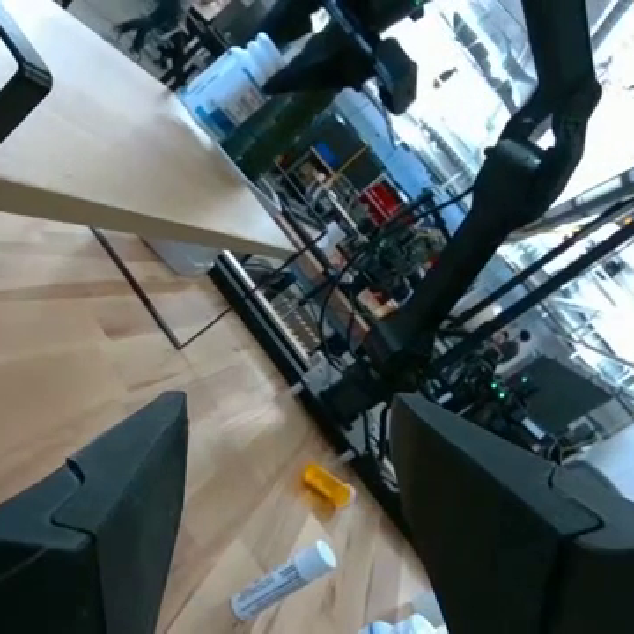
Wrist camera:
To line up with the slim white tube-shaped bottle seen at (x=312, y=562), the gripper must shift right.
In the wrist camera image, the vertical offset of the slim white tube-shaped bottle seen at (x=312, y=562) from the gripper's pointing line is 0.196 meters down.
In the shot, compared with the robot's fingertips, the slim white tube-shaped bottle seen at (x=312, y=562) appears lower.
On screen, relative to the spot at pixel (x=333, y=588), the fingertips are higher.
